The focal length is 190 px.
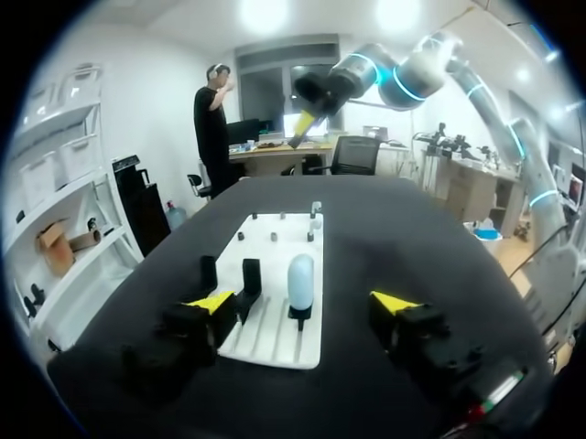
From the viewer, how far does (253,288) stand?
0.204 metres

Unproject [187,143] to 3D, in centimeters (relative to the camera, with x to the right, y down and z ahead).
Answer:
(-137.6, -96.9, 187.6)

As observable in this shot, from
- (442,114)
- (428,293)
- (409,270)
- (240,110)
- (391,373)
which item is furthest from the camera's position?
(240,110)

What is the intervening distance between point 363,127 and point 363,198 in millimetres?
2131

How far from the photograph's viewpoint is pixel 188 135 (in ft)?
6.120

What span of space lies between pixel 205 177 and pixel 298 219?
225.3cm

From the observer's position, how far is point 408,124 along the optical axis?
2.178m

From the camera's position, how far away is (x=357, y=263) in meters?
0.253

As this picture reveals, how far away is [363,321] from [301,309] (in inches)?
2.59

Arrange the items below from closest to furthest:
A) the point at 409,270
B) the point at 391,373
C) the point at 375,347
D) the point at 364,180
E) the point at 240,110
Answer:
1. the point at 391,373
2. the point at 375,347
3. the point at 409,270
4. the point at 364,180
5. the point at 240,110

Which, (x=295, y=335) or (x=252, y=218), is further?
(x=252, y=218)

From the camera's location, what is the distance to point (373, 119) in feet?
7.484

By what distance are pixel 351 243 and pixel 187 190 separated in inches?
89.32

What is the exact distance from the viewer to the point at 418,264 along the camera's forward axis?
0.236 metres

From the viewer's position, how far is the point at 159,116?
1.376 meters

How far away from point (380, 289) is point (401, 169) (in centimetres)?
270.4

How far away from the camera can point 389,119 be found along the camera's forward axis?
2.221 meters

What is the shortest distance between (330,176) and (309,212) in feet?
1.071

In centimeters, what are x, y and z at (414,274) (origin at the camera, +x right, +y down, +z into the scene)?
(15.1, 6.9, 22.0)

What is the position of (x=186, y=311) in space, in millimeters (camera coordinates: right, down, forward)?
(-49, 37, 64)

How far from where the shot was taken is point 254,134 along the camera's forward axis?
240.5 cm

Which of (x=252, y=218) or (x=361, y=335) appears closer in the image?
(x=361, y=335)
